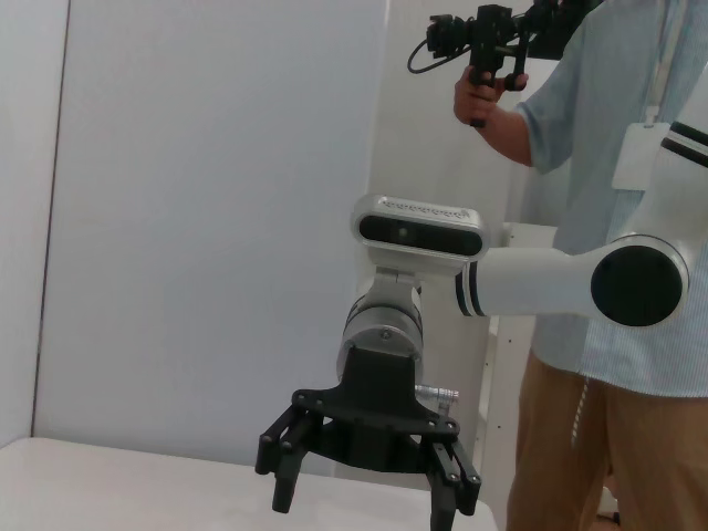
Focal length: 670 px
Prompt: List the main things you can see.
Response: Robot arm, black gripper, camera module, person, black handheld device, white table, pale wall panels

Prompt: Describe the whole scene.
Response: A white robot arm with a black two-fingered gripper reaches over a white table. A person in a light blue shirt and brown pants stands behind it on the right, holding a black handheld device. Plain pale panels fill the background.

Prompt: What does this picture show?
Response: It shows a white robot arm with a black gripper over a white table, with a person standing behind it.

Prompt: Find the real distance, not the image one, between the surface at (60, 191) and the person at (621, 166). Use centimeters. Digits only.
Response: 73.5

